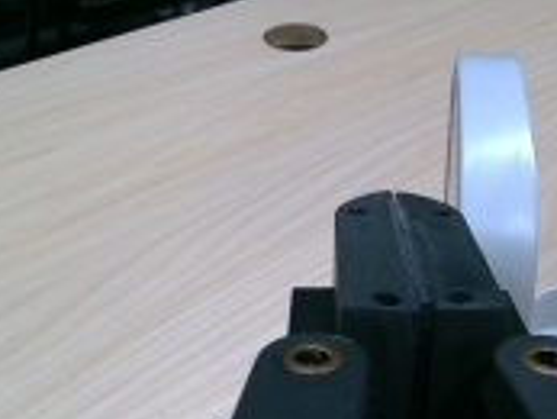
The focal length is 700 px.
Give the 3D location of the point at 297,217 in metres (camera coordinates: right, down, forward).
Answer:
(0.011, 0.005, 0.380)

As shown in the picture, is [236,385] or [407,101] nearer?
[236,385]

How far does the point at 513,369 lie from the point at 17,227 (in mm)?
348

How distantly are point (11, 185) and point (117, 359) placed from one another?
0.493 ft

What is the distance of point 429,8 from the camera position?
1.940 ft

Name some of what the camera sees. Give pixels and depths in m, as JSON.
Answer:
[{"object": "lid", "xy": [494, 165], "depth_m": 0.105}]

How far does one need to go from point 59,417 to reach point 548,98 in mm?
368

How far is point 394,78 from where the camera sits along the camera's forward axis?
49.5 centimetres

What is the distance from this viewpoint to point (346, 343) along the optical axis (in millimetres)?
78

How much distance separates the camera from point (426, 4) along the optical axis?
595 mm

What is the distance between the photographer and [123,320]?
0.326m

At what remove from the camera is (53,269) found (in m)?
0.355

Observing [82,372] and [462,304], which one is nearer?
[462,304]

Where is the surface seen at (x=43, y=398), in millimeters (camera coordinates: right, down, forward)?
(-96, 78, 294)

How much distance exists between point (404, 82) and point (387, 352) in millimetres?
428

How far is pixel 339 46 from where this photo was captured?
53.7 centimetres

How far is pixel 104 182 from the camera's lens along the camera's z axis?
40.9cm

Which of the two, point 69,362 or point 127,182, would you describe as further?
point 127,182
